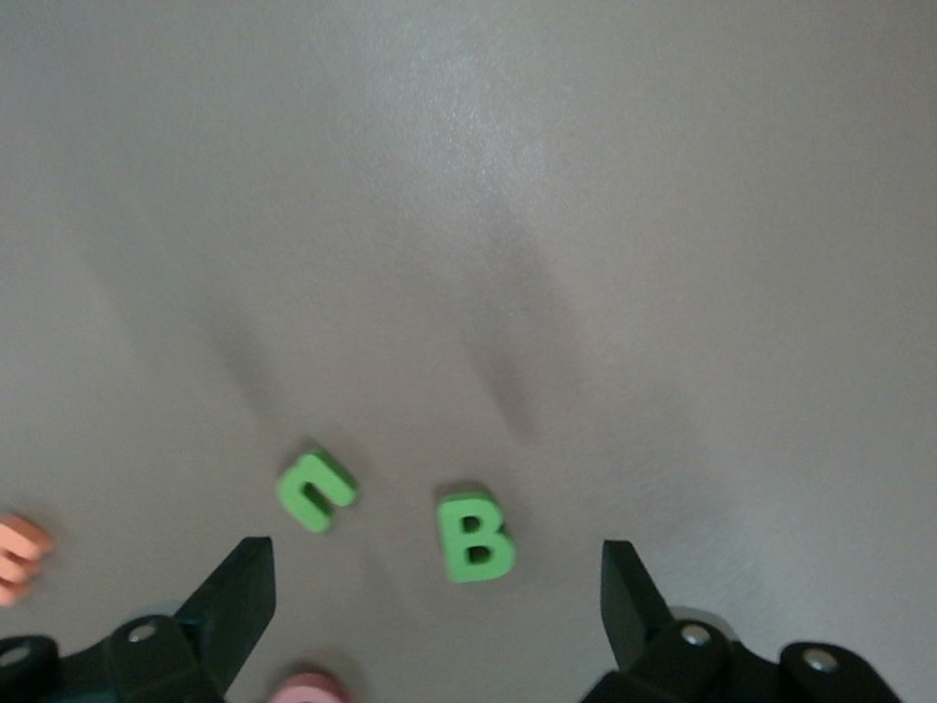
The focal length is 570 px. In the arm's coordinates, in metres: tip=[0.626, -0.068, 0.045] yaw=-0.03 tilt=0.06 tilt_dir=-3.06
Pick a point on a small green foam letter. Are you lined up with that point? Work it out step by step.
Small green foam letter: at (479, 552)
Where the gripper would land: (451, 520)
Gap right in the picture ≈ 0.009 m
Gap up in the picture ≈ -0.015 m
Picture right, in the arm's axes = (cos(yaw), sin(yaw)) = (cos(-0.03), sin(-0.03)) = (1.000, -0.030)
Picture up, in the arm's axes = (-sin(yaw), cos(yaw)) = (0.030, 1.000)
Move = gap right × picture right + gap up × picture up = 0.009 × (1.000, -0.030) + (-0.015) × (0.030, 1.000) = (0.009, -0.015) m
Goal = tip + move = (0.626, -0.068) + (0.009, -0.015) = (0.635, -0.083) m
Length of the move = √(0.009² + (-0.015)²) = 0.017 m
Lined up (within 0.02 m)? 0.017 < 0.02, so yes
